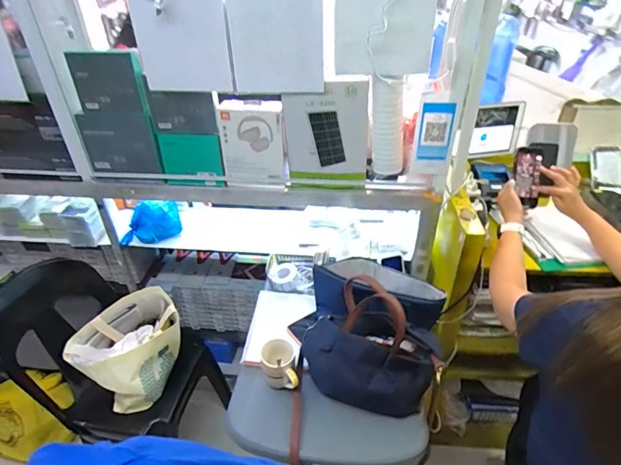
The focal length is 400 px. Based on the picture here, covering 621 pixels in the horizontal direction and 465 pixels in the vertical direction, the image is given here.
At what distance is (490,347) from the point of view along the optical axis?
46.29 inches

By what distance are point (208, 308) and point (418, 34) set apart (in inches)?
45.68

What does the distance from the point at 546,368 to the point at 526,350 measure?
4.8cm

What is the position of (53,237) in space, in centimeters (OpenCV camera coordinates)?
(-85.0, 1.6, 131.9)

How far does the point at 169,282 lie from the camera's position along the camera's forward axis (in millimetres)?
1472

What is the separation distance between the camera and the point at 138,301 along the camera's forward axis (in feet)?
4.02

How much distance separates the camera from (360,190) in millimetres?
1109

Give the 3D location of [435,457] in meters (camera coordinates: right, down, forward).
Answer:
(0.438, 0.789, 1.395)

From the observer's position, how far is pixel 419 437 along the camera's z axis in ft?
2.73

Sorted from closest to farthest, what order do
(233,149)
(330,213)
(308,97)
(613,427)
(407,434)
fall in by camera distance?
(613,427), (407,434), (308,97), (233,149), (330,213)

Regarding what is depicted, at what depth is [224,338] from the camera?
5.532ft

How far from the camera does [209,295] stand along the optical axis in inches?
58.58

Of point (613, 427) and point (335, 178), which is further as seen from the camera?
point (335, 178)

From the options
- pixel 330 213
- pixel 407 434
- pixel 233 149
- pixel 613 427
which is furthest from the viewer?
pixel 330 213

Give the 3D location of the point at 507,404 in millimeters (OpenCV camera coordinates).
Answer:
(716, 623, 1449)

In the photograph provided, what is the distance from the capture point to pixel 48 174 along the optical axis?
3.686 ft

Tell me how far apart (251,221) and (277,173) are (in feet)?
1.16

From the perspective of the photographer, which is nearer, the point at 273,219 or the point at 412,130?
the point at 412,130

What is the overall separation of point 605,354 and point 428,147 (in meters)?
0.57

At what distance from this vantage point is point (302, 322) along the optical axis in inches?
42.11

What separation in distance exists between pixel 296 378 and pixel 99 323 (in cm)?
65.2

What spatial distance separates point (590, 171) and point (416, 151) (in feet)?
2.27

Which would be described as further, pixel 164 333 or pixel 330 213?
pixel 330 213
